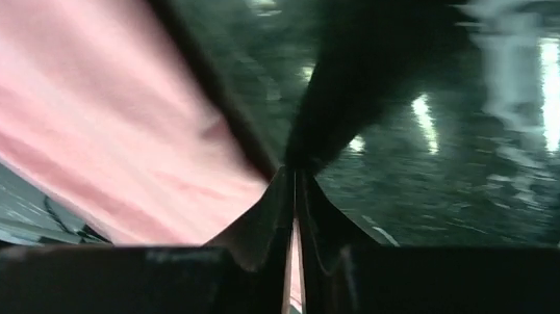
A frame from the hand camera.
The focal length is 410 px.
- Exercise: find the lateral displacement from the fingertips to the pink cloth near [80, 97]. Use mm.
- 73 mm left
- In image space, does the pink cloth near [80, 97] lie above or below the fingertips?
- above
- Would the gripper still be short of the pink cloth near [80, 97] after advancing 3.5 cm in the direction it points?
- nope
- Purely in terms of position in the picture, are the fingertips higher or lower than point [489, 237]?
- higher
